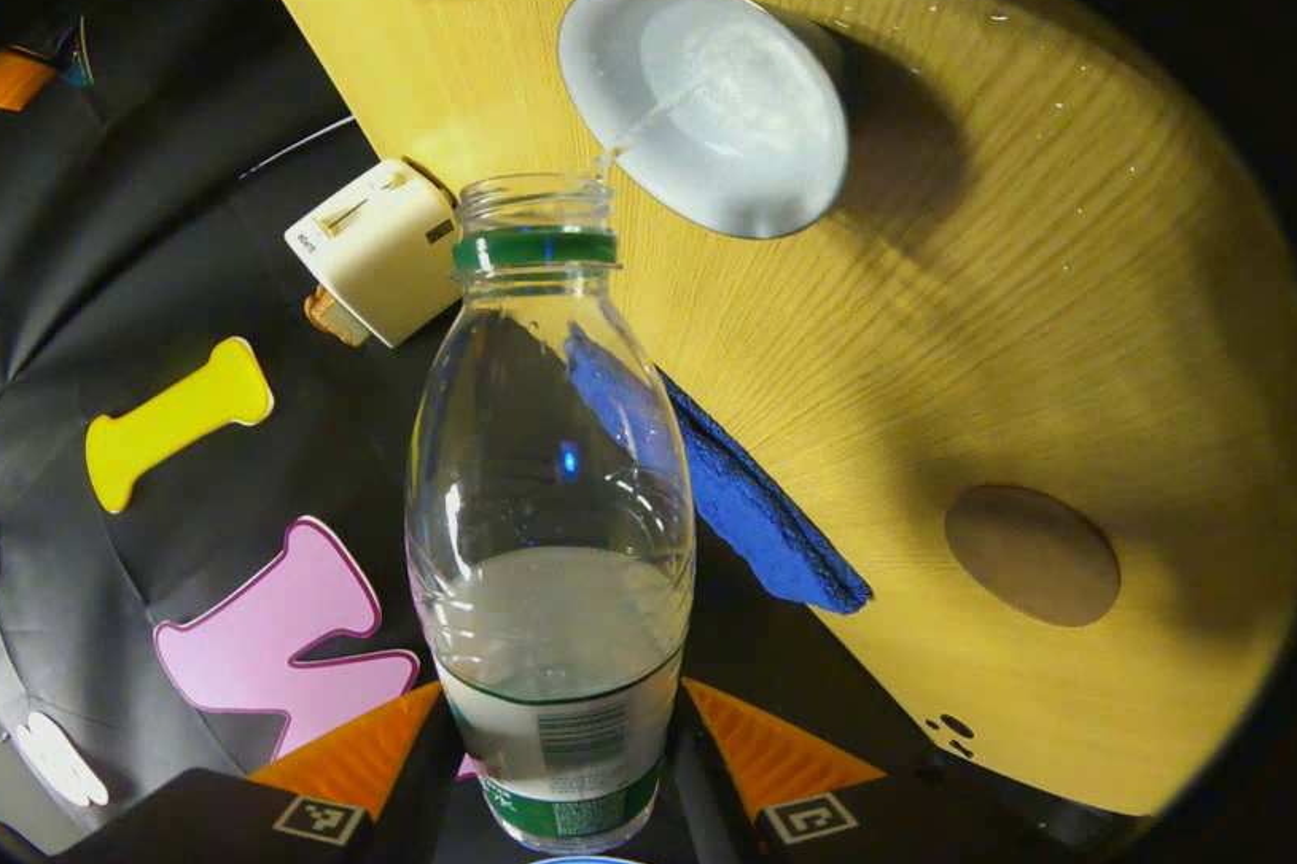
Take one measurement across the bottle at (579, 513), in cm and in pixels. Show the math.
Real size ≈ 5.5 cm
Edge pixels: (406, 513), (694, 513)
Size in the image = 694 - 406 = 288 px
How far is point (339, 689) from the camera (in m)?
0.401
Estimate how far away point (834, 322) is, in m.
0.165
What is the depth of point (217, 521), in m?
0.466
